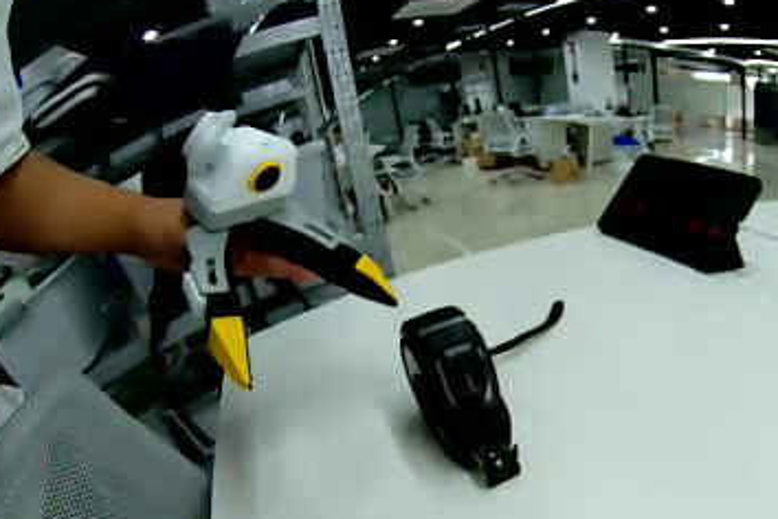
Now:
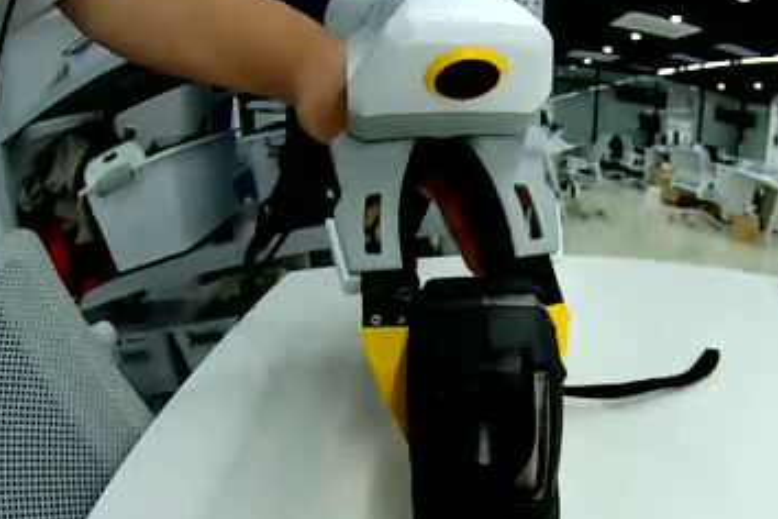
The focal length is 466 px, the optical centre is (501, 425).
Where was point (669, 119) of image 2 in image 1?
[467, 88]
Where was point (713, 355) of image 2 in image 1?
[559, 305]
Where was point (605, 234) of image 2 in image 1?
[434, 218]
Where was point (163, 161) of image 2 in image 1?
[49, 287]
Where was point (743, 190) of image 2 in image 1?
[555, 134]
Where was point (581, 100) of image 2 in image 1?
[378, 96]
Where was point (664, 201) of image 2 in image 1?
[482, 168]
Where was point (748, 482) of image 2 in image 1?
[602, 368]
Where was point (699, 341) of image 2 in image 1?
[546, 298]
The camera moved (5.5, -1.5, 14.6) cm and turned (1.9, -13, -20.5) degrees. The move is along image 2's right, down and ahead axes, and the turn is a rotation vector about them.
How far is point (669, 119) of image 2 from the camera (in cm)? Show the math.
Same point in image 1: (467, 88)
Lens distortion: too large to triangulate
Depth ≈ 440.0 cm
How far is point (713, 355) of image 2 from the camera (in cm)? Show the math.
Same point in image 1: (559, 305)
Lens distortion: too large to triangulate
Depth ≈ 27.2 cm
